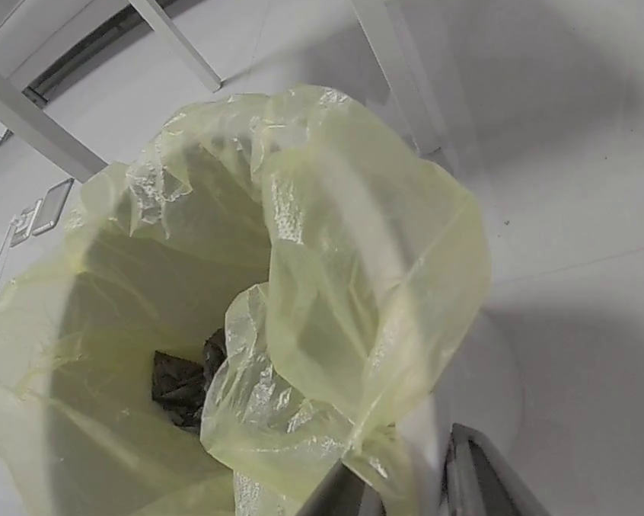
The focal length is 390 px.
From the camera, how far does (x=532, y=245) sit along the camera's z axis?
328 mm

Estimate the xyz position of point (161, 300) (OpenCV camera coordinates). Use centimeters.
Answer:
(-8.1, 2.2, 20.0)

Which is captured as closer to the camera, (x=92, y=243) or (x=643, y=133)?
(x=92, y=243)

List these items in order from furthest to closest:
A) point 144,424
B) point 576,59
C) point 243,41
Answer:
point 243,41 > point 576,59 > point 144,424

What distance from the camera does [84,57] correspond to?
57.56 inches

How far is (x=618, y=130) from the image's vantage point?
1.055 ft

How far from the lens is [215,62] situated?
0.803 m

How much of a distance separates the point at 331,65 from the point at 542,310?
48.9 centimetres

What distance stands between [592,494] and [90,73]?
1.714 m

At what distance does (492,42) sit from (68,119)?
128.7 centimetres

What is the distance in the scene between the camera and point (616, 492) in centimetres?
21.9

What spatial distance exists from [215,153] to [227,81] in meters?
0.651

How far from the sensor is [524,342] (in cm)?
30.0

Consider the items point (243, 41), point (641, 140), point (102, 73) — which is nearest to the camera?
point (641, 140)

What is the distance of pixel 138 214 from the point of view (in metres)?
0.177

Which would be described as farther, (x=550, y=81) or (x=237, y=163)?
(x=550, y=81)

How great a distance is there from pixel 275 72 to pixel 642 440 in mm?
718

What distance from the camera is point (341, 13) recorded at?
66.1cm

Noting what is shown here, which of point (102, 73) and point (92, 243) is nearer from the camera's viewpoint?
point (92, 243)

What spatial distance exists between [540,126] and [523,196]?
95 mm

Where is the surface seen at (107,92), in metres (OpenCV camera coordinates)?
(-0.651, -0.465, 1.078)

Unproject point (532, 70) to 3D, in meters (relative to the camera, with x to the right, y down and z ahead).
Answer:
(0.250, -0.231, 0.404)

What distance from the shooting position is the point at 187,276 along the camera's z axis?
198mm
